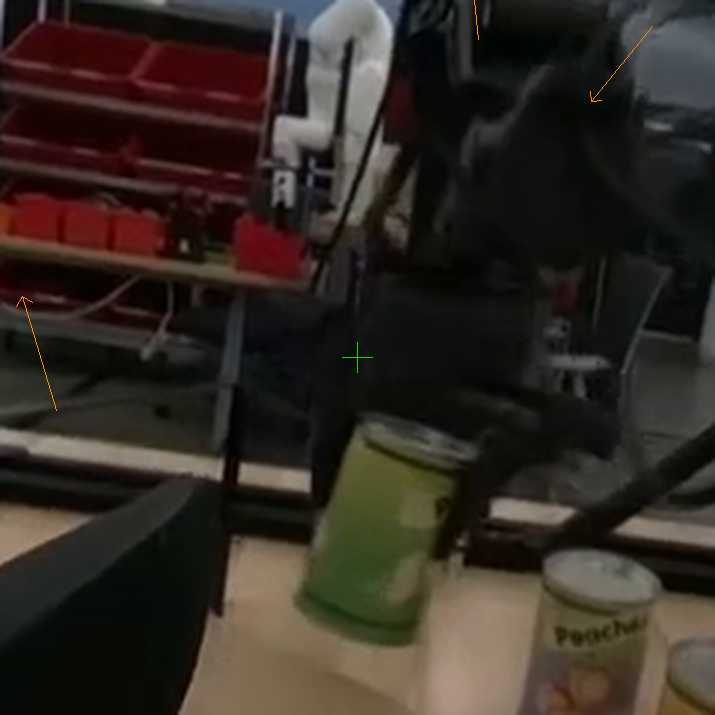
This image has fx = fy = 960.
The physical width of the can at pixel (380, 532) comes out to 5 cm.
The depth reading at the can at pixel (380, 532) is 45 cm.
